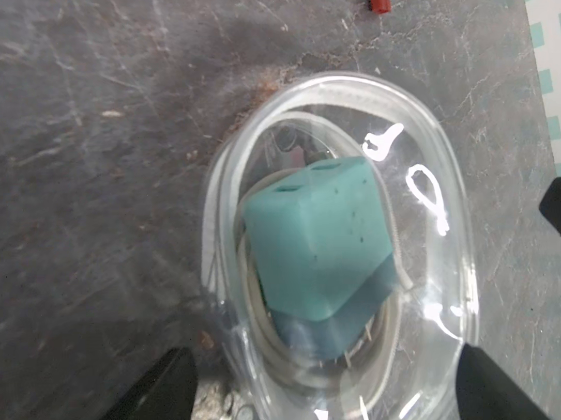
Input: To get the tool pointing straight at the teal charger at (x=315, y=236), which way do I go and by how much (centimetres)? Use a full sentence.
Output: Aiming the tool tip at the teal charger at (x=315, y=236) without moving forward requires 0.2 cm to the left and 3.2 cm up.
Input: How far ahead along the tool axis is the teal charger at (x=315, y=236) from the TCP (centimetres)? Use a full sentence.
Output: Ignoring sideways offset, the teal charger at (x=315, y=236) is ahead of the fingertips along the approach axis by 1.3 cm.
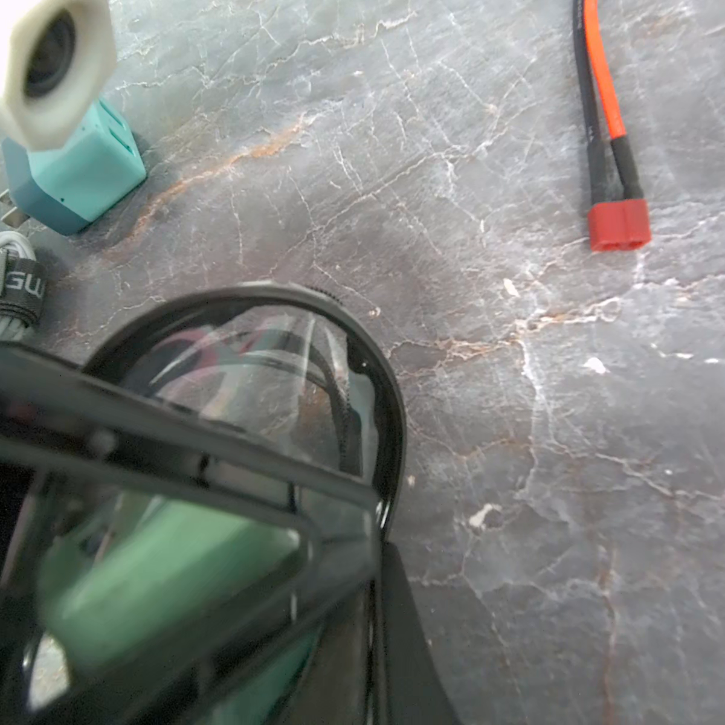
Input: To get the tool pointing straight at the teal charger at (x=77, y=175), which way do I go and by how much (centimetres)? Use a full sentence.
Output: Aiming the tool tip at the teal charger at (x=77, y=175) without moving forward requires 11.5 cm to the left and 7.4 cm up.
Input: How far ahead along the tool axis is the teal charger at (x=77, y=175) from the TCP (centimetres)? Use a full sentence.
Output: Ignoring sideways offset, the teal charger at (x=77, y=175) is ahead of the fingertips along the approach axis by 10.8 cm.
